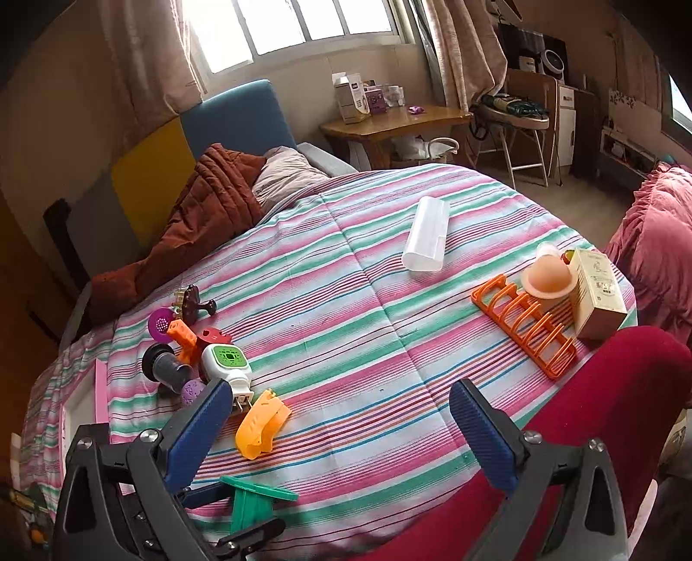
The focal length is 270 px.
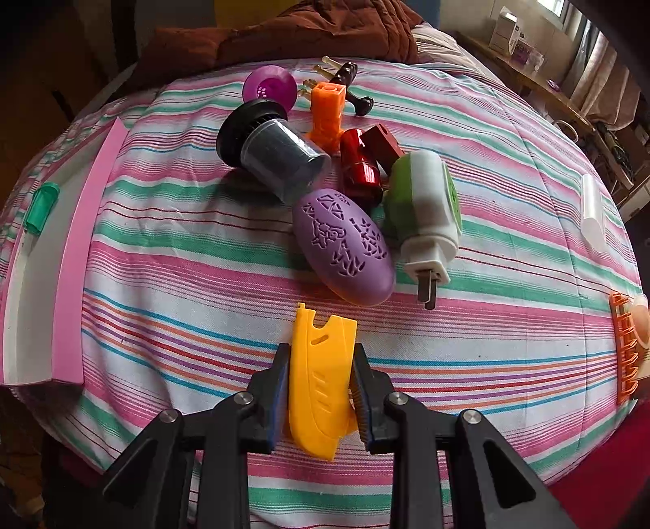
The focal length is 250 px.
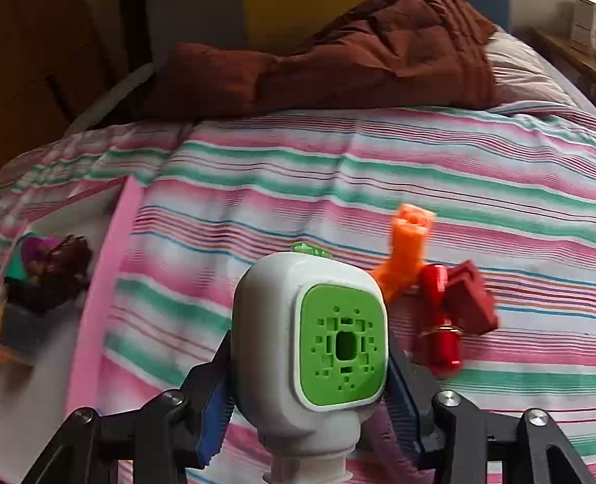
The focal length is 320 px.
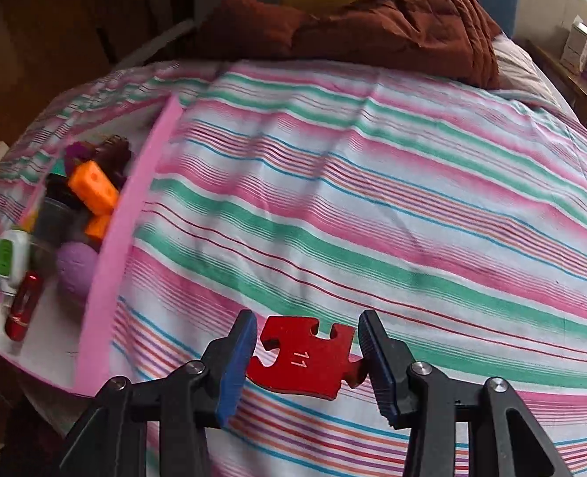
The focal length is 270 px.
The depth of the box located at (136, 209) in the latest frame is 18.6 cm.
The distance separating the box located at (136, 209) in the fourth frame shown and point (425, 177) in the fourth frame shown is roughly 23.9 cm.
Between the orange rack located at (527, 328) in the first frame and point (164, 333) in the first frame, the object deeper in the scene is point (164, 333) in the first frame.
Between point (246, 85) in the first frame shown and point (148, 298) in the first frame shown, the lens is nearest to point (148, 298) in the first frame shown.
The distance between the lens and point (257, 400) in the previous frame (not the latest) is 8.0 cm.
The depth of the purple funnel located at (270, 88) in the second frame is 17.8 cm.
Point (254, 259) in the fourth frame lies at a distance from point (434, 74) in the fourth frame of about 35.0 cm.
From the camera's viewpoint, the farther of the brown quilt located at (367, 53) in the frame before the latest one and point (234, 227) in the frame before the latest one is the brown quilt located at (367, 53) in the frame before the latest one.
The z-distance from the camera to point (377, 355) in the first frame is 26.5 cm.
